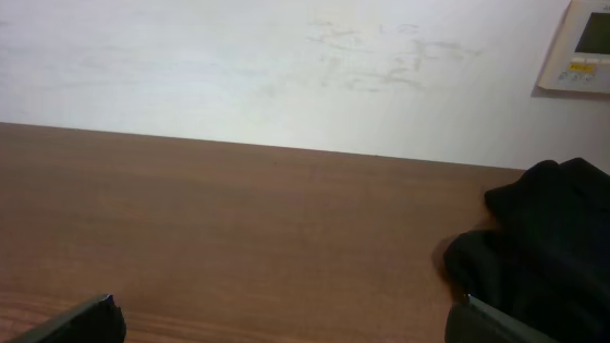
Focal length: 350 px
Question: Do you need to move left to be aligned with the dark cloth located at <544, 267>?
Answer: nope

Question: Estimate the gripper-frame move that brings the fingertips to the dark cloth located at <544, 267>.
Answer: right by 9.0 inches, down by 4.9 inches, forward by 7.1 inches

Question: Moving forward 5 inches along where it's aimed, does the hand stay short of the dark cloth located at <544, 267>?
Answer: yep

